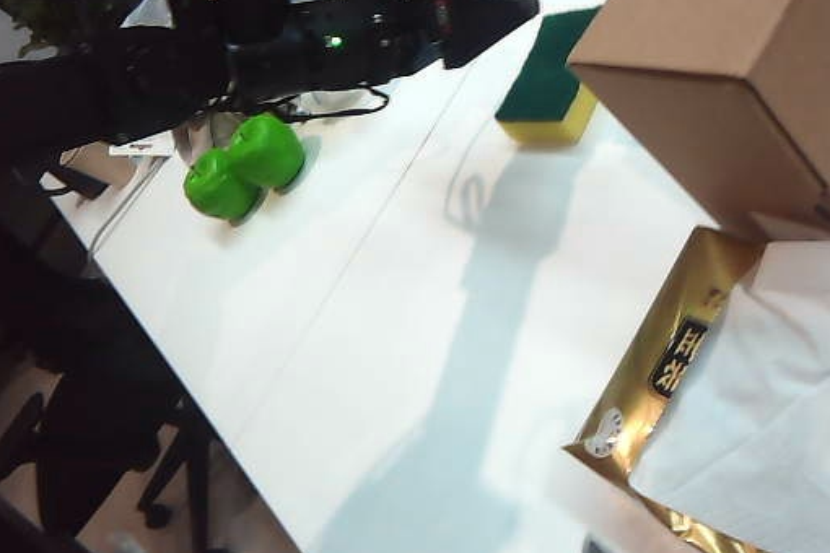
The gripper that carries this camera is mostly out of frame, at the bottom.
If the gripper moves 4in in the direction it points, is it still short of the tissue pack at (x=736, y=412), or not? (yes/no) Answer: yes
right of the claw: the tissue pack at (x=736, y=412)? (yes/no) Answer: yes
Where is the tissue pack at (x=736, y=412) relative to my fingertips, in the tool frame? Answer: right: 5.1in, down: 5.2in, forward: 6.7in
